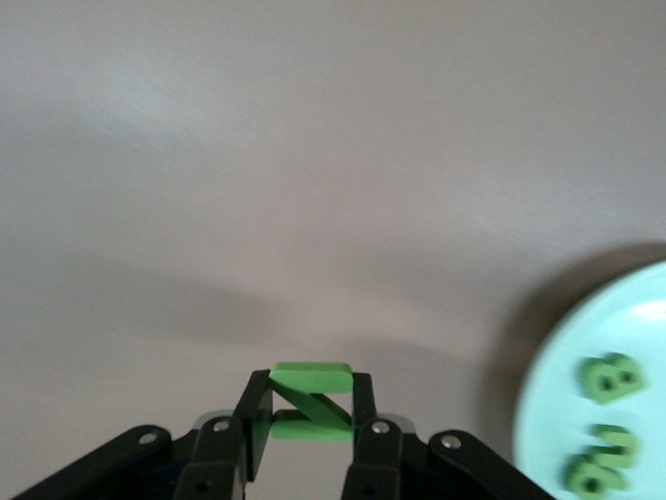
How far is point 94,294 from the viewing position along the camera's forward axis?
0.23 metres

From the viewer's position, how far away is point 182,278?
23.1 cm

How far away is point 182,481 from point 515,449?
0.23 meters

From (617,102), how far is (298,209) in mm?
185

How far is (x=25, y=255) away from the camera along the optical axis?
0.746 ft

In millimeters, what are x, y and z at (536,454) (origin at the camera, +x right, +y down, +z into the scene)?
(117, 117, 233)

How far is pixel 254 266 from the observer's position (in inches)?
9.06

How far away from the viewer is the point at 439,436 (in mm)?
112

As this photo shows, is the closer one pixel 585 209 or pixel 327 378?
pixel 327 378

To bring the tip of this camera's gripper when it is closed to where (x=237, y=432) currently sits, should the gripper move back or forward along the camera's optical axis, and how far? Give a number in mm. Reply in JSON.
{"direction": "back", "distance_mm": 50}

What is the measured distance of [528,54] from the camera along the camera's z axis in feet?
0.71

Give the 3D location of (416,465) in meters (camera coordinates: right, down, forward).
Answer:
(0.022, 0.056, 0.108)

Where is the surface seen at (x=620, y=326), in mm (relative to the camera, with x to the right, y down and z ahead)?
(163, 41, 229)

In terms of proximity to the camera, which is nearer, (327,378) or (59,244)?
(327,378)

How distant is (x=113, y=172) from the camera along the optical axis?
0.22 metres

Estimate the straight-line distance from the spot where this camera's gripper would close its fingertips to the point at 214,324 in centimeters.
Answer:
9.5

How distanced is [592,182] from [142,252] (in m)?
0.26

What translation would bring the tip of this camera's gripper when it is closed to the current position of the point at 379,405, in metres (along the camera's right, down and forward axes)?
(0.036, 0.029, 0.080)

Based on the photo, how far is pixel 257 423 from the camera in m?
0.13

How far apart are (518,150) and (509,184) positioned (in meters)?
0.02

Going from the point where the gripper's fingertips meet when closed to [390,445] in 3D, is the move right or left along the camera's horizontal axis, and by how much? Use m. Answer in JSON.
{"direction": "right", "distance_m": 0.025}

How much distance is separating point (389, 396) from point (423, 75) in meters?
0.18

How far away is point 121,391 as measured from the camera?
241mm

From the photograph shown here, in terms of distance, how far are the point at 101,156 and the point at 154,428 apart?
167 mm
